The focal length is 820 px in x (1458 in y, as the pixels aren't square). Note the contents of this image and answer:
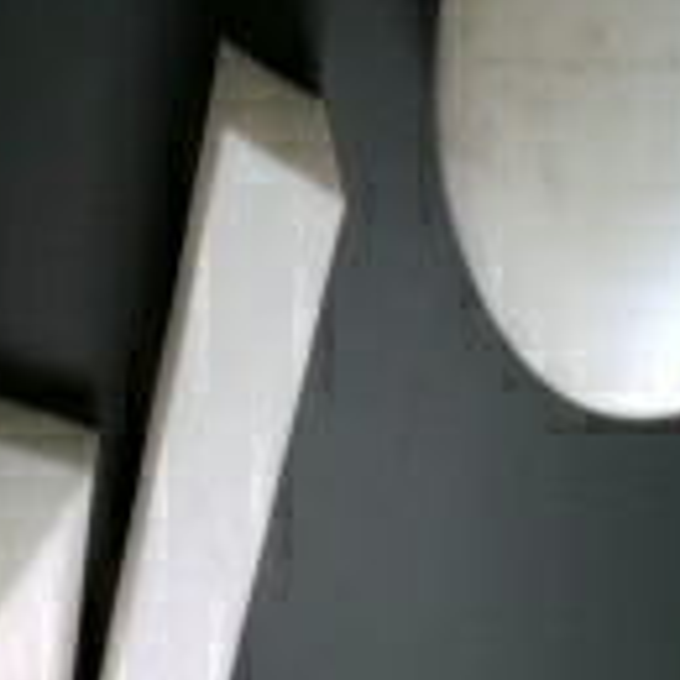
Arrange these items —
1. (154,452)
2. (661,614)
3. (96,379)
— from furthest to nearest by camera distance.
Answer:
(661,614), (96,379), (154,452)

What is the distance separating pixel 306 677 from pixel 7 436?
0.249 feet

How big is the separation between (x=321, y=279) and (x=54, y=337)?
0.06 metres

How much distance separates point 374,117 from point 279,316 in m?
0.04

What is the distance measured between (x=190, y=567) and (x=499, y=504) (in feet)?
0.25

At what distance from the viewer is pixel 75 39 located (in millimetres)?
150

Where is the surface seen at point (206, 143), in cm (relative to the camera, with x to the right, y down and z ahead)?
(-2.4, -2.0, 15.0)

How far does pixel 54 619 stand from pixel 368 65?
88 mm

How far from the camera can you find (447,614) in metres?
0.19

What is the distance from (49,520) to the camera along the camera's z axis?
0.16 m

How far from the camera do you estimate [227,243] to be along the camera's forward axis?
0.13 metres

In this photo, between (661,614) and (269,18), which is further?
(661,614)

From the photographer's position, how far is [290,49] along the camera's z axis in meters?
0.16

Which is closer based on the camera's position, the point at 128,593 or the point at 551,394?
the point at 128,593

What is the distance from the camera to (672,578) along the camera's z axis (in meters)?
0.20

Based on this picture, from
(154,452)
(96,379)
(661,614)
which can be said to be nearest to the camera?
(154,452)

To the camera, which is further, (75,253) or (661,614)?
(661,614)

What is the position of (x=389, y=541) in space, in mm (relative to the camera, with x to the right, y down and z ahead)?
(11, 26, 187)

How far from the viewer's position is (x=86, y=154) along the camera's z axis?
0.511 ft

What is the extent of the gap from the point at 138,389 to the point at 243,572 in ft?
0.13

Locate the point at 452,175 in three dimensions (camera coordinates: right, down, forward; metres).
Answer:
(0.017, -0.014, 0.128)

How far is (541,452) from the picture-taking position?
186 millimetres

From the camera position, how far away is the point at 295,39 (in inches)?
6.16
